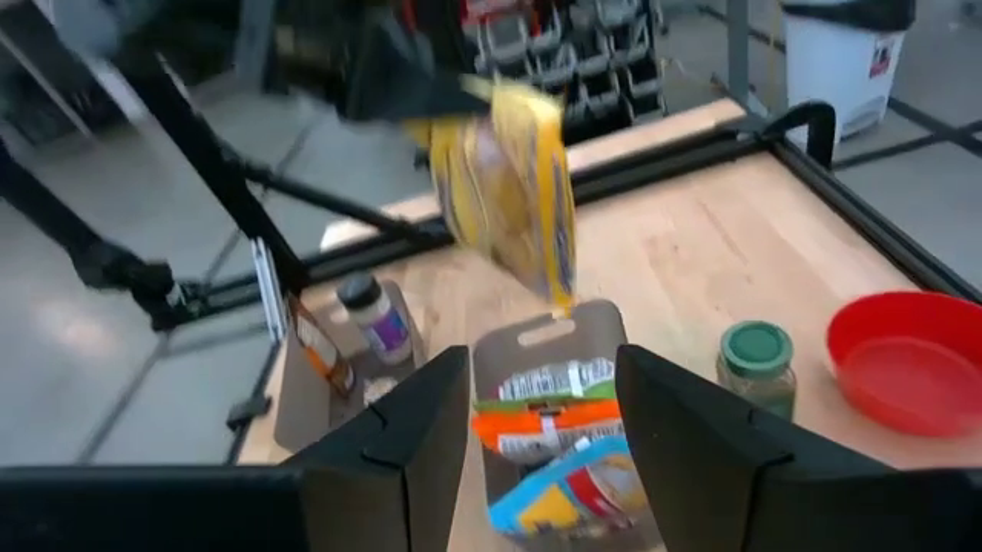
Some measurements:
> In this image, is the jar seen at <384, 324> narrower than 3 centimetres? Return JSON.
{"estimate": false}
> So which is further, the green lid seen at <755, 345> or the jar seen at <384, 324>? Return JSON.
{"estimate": "jar"}
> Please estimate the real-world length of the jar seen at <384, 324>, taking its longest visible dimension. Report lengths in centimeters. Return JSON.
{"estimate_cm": 11.7}
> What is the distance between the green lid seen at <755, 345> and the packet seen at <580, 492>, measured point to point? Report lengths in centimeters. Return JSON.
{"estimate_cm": 15.7}
